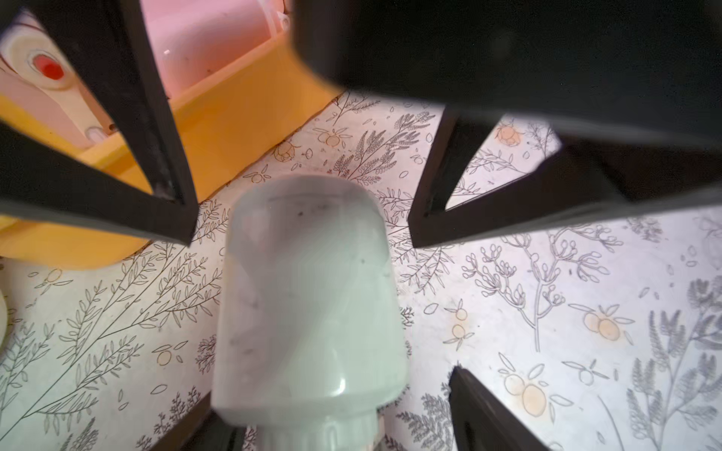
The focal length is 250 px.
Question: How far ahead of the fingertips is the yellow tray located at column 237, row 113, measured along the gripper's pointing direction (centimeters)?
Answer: 7.9 centimeters

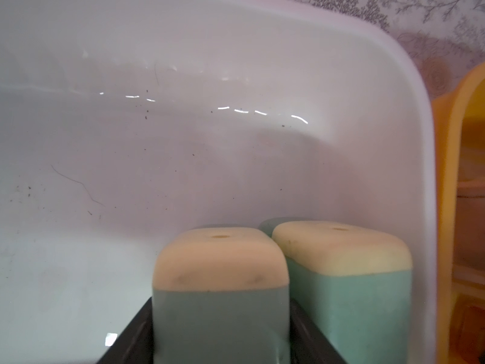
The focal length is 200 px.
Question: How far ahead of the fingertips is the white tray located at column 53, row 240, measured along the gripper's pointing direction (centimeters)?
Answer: 4.4 centimeters

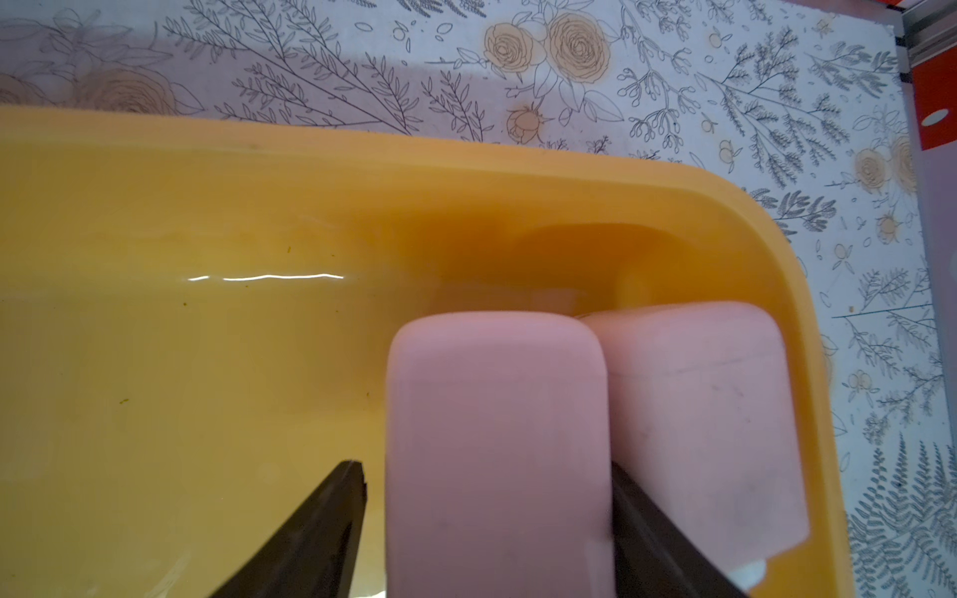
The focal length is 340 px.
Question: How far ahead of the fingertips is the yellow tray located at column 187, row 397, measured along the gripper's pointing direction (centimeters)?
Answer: 3.6 centimeters

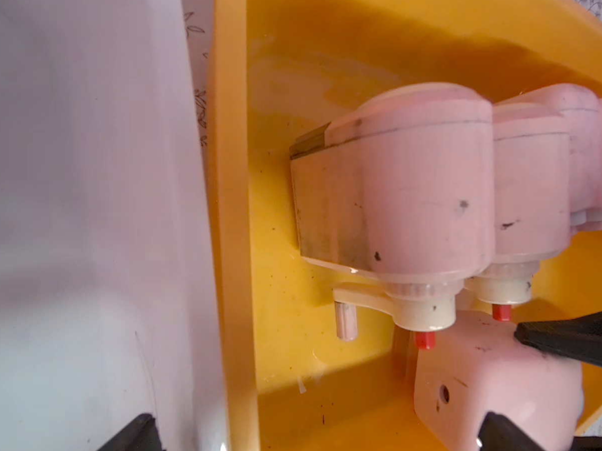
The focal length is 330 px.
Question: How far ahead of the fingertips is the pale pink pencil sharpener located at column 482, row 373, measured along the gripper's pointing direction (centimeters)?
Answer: 5.6 centimeters

